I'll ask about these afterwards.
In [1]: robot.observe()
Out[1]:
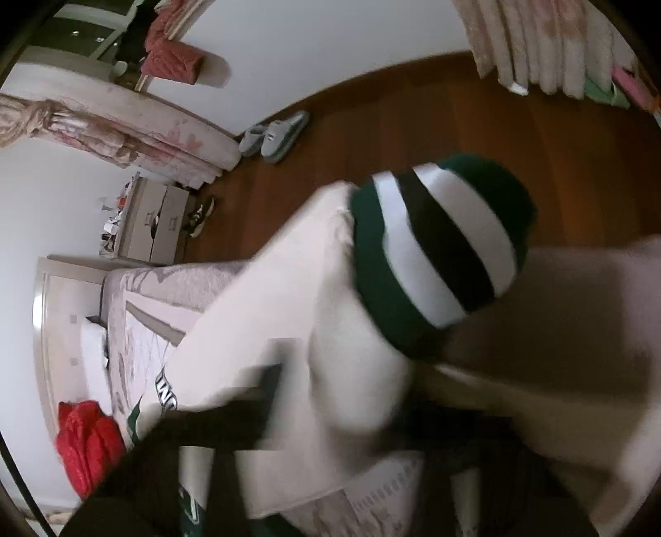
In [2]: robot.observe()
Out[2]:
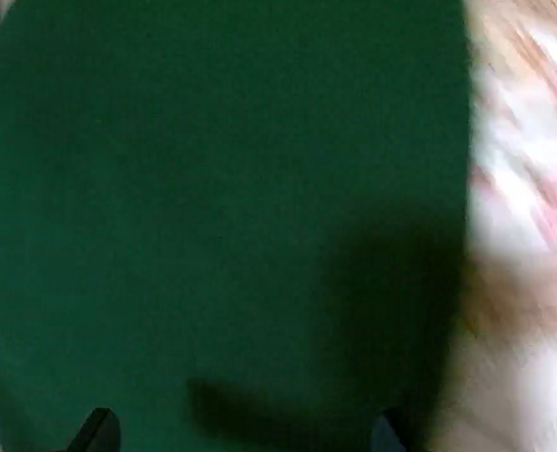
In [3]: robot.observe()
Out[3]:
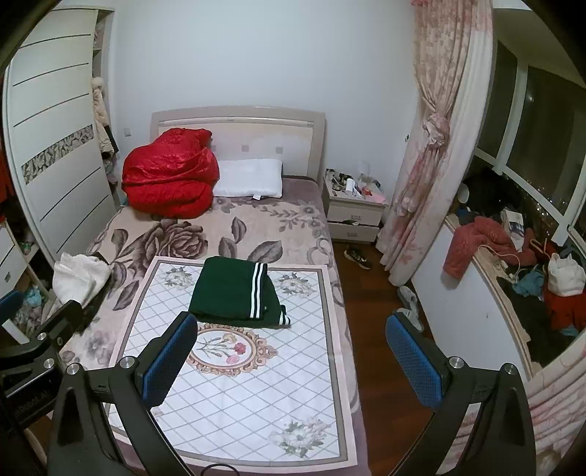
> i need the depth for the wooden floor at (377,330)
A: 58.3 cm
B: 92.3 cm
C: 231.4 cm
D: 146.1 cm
D
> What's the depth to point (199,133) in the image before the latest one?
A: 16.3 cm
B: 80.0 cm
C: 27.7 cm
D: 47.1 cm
A
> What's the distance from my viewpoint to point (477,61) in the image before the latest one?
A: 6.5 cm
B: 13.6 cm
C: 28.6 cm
B
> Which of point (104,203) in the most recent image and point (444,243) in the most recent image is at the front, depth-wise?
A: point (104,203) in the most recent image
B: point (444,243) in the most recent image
B
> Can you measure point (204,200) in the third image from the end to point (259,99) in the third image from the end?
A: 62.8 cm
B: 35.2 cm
A
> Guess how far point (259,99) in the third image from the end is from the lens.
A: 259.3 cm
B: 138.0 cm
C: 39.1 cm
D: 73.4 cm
D
